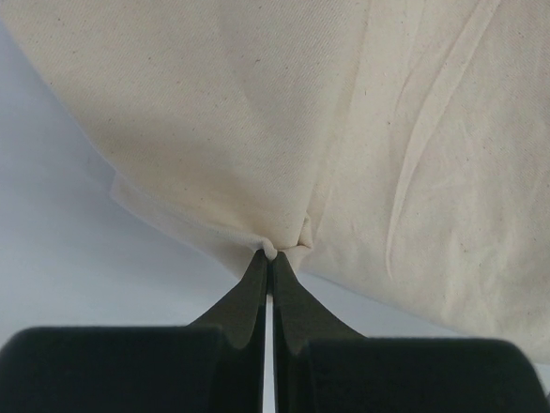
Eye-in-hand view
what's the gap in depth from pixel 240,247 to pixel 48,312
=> approx. 5.6 centimeters
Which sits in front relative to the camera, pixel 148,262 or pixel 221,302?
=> pixel 221,302
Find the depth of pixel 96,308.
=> approx. 21.5 centimeters
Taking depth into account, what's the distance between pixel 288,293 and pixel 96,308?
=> approx. 16.0 centimeters
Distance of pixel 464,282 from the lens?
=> approx. 20.9 centimeters
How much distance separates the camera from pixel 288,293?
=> approx. 10.4 centimeters
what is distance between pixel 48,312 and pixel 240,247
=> approx. 14.0 centimeters
